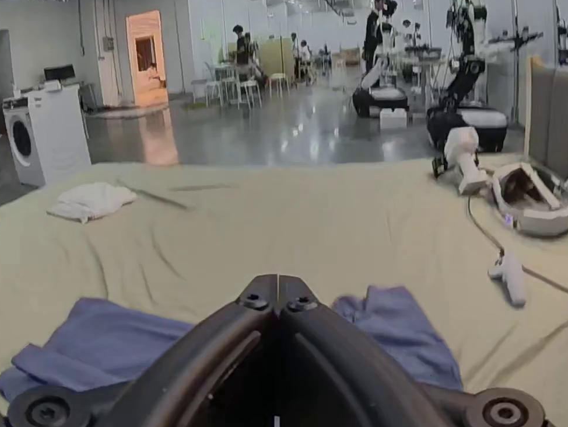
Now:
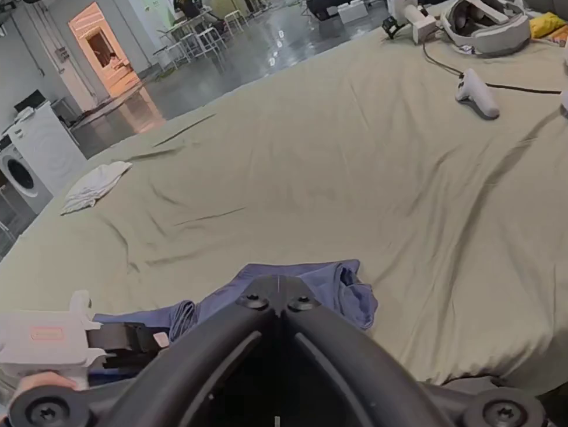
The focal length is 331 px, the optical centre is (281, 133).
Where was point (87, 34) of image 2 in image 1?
[139, 36]
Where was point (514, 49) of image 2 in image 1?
[554, 235]
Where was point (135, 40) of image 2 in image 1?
[179, 61]
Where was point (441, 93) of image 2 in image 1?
[475, 262]
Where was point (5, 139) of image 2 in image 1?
[23, 100]
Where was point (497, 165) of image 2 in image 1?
[511, 358]
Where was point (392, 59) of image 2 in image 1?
[434, 203]
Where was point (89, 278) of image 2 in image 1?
[57, 306]
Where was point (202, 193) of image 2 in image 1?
[205, 273]
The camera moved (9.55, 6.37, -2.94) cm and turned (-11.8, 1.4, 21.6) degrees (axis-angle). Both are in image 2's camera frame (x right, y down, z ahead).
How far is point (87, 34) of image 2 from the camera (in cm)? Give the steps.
Match in image 1: (139, 36)
Lens distortion: too large to triangulate
Estimated depth ≈ 671.6 cm
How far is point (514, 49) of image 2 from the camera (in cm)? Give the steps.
Match in image 1: (554, 235)
Lens distortion: too large to triangulate
Estimated depth ≈ 62.3 cm
